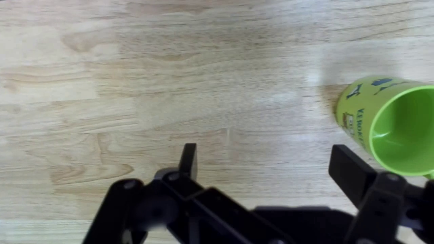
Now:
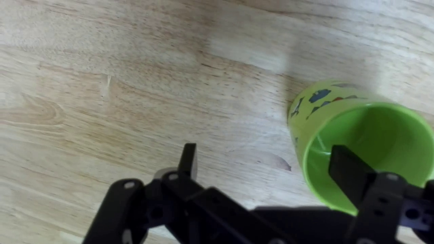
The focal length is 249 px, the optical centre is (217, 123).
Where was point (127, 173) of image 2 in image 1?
[256, 202]
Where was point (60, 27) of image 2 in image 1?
[183, 104]
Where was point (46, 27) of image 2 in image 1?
[173, 107]
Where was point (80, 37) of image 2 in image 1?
[200, 106]
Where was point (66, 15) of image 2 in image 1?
[187, 93]
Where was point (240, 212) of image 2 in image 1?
on the gripper
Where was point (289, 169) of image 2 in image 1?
hidden
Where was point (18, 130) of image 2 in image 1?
hidden
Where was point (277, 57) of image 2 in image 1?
[365, 72]
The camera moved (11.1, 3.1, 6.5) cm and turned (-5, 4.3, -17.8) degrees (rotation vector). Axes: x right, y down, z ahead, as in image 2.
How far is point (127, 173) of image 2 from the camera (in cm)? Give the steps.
Match in image 1: (256, 202)
Lens distortion: small
With the camera's turn undone = (256, 202) rotated by (5, -4.3, 17.8) degrees = (215, 184)
Disparity in x = 215 - 127 = 88 px
Pixels from centre = 215 - 217 = -2 px
Depth = (focal length · move right - pixels from centre · move ahead) / disparity = (249 · 11.1 - (-2) · 6.5) / 88 = (2763.9 - (-13)) / 88 = 2776.9 / 88 = 31.6 cm
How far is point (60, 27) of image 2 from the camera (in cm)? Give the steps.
Match in image 1: (183, 104)
Lens distortion: small
With the camera's turn undone = (183, 104) rotated by (5, -4.3, 17.8) degrees = (175, 69)
Disparity in x = 175 - 60 = 115 px
Pixels from centre = 175 - 217 = -42 px
Depth = (focal length · move right - pixels from centre · move ahead) / disparity = (249 · 11.1 - (-42) · 6.5) / 115 = (2763.9 - (-273)) / 115 = 3036.9 / 115 = 26.4 cm
